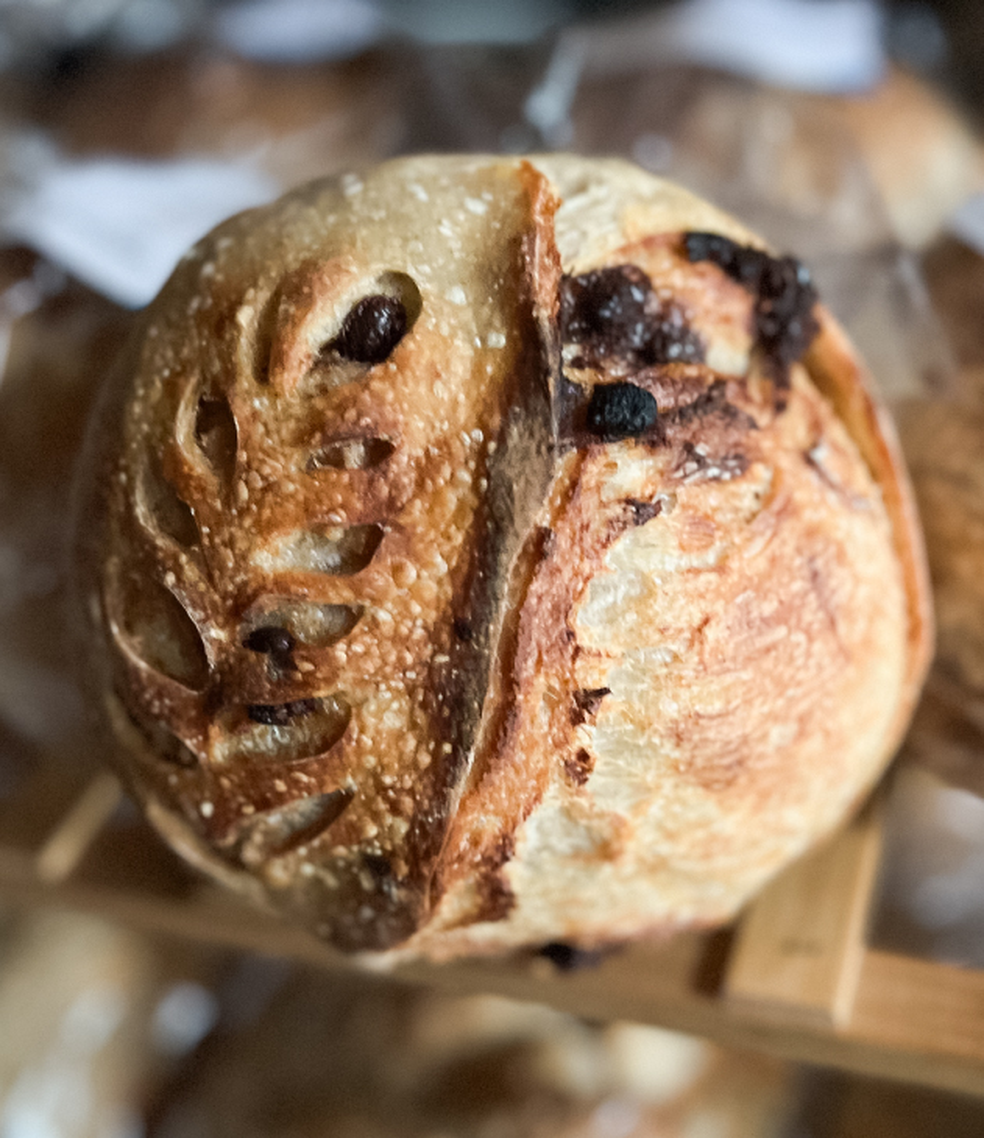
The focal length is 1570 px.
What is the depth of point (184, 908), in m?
0.470
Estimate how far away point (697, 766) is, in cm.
37.1
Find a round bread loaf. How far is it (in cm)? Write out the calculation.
Pixel: (496, 561)
Edge pixels: (84, 480), (927, 643)
Size in the image = sqrt((927 - 84)^2 + (643 - 480)^2) = 859 px
Real size: about 20.0 cm
Depth = focal length * real size / size in the image = 1570 * 20.0 / 859 = 36.6 cm
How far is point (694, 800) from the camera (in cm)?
37.7
